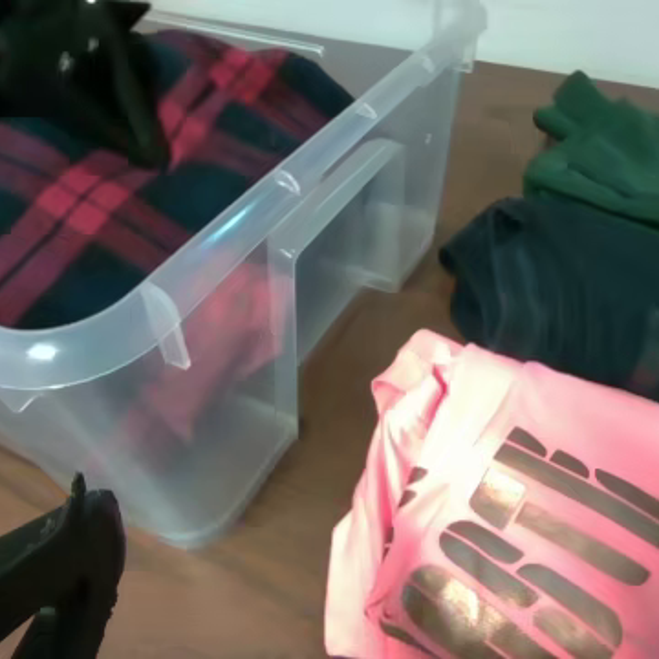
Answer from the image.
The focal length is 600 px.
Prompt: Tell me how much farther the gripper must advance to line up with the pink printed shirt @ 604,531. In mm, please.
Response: It's 83 millimeters.

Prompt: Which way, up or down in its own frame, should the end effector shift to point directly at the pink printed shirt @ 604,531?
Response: Move down.

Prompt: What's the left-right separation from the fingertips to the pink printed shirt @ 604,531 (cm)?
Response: Roughly 6 centimeters to the right.

